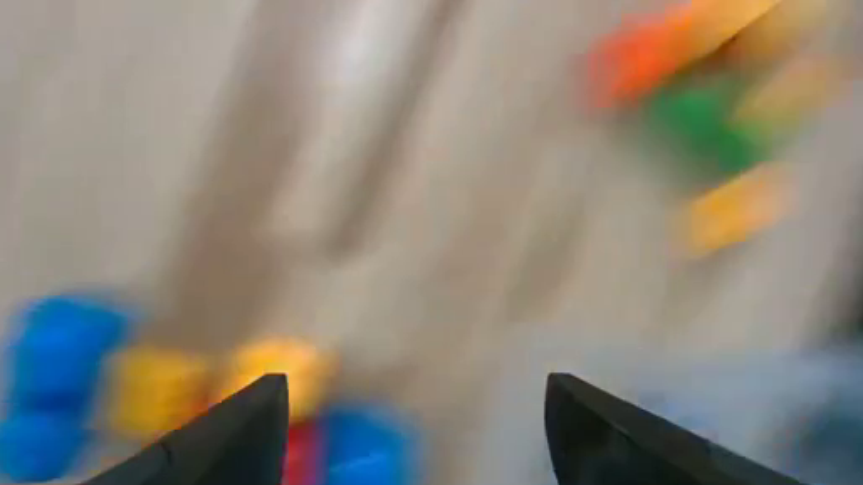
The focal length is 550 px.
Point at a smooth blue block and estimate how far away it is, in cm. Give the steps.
Pixel: (36, 445)
Opposite edges: (36, 413), (36, 480)
Size in the image = 480 - 413 = 67 px
True size ≈ 2.4 cm
Depth = focal length · true size / size in the image = 550 · 2.4 / 67 = 19.7 cm
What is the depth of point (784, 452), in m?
0.359
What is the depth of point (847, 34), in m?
0.316
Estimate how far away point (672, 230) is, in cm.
30.8
